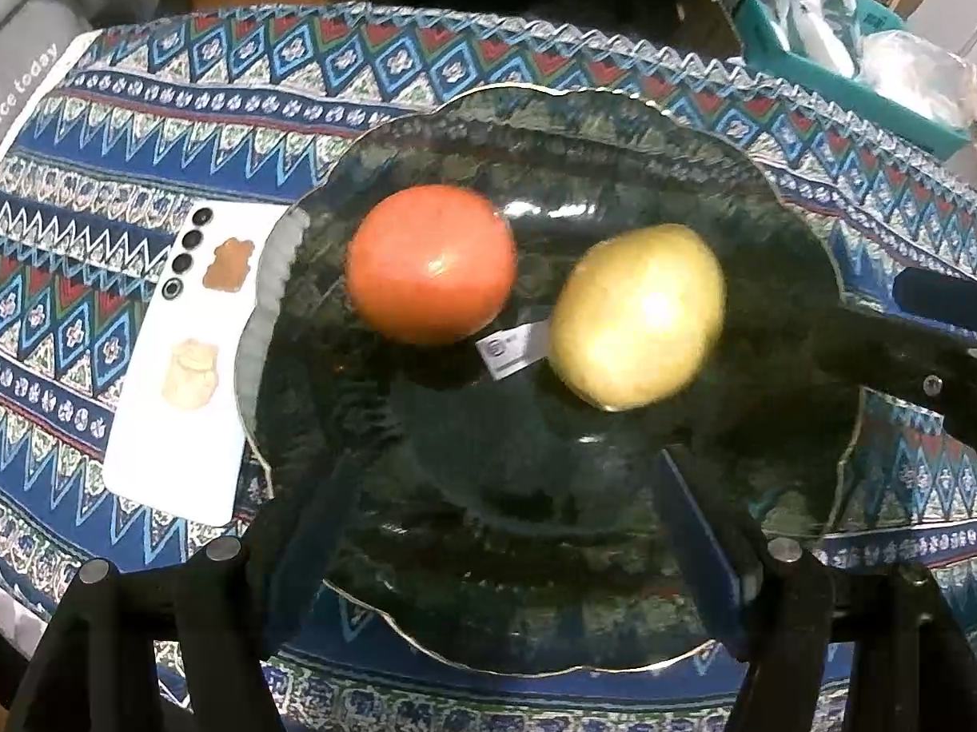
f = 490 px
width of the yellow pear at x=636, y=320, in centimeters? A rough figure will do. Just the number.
6

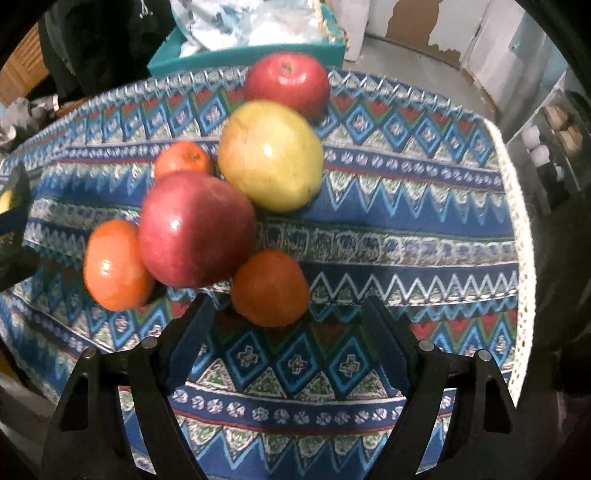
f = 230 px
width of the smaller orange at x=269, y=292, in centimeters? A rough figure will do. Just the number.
4

